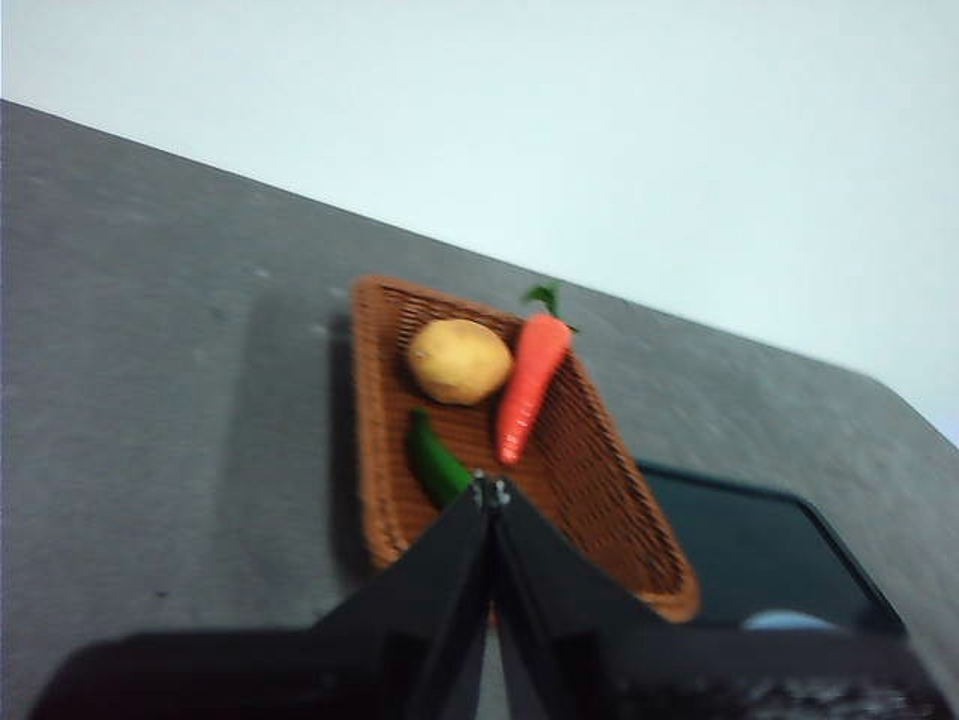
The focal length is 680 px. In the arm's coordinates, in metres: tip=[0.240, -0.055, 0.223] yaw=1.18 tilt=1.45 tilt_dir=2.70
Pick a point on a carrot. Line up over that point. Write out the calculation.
Carrot: at (532, 383)
Going straight down, the gripper lands: below the picture
Error right in the picture ≈ 0.099 m
Error up in the picture ≈ 0.356 m
Picture right, in the arm's axes = (cos(yaw), sin(yaw)) = (cos(1.18), sin(1.18)) = (0.381, 0.925)
Picture up, in the arm's axes = (-sin(yaw), cos(yaw)) = (-0.925, 0.381)
Move = error right · picture right + error up · picture up = 0.099 · (0.381, 0.925) + 0.356 · (-0.925, 0.381) = (-0.292, 0.227) m
New position = tip + move = (0.240, -0.055) + (-0.292, 0.227) = (-0.052, 0.172) m
Distance to move = √((-0.292)² + 0.227²) = 0.370 m
Lined up already (within 0.02 m)? 0.370 ≥ 0.02, so no
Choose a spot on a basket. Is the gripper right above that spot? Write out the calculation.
Basket: at (600, 495)
Going straight down, the gripper lands: below the picture
Error right in the picture ≈ 0.152 m
Error up in the picture ≈ 0.267 m
Picture right, in the arm's axes = (cos(yaw), sin(yaw)) = (cos(1.18), sin(1.18)) = (0.381, 0.925)
Picture up, in the arm's axes = (-sin(yaw), cos(yaw)) = (-0.925, 0.381)
Move = error right · picture right + error up · picture up = 0.152 · (0.381, 0.925) + 0.267 · (-0.925, 0.381) = (-0.189, 0.242) m
New position = tip + move = (0.240, -0.055) + (-0.189, 0.242) = (0.051, 0.187) m
Distance to move = √((-0.189)² + 0.242²) = 0.307 m
Lined up (within 0.02 m)? 0.307 ≥ 0.02, so no
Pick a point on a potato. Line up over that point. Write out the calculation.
Potato: at (457, 362)
Going straight down, the gripper lands: below the picture
Error right in the picture ≈ 0.036 m
Error up in the picture ≈ 0.335 m
Picture right, in the arm's axes = (cos(yaw), sin(yaw)) = (cos(1.18), sin(1.18)) = (0.381, 0.925)
Picture up, in the arm's axes = (-sin(yaw), cos(yaw)) = (-0.925, 0.381)
Move = error right · picture right + error up · picture up = 0.036 · (0.381, 0.925) + 0.335 · (-0.925, 0.381) = (-0.296, 0.161) m
New position = tip + move = (0.240, -0.055) + (-0.296, 0.161) = (-0.056, 0.106) m
Distance to move = √((-0.296)² + 0.161²) = 0.337 m
Lined up already (within 0.02 m)? 0.337 ≥ 0.02, so no
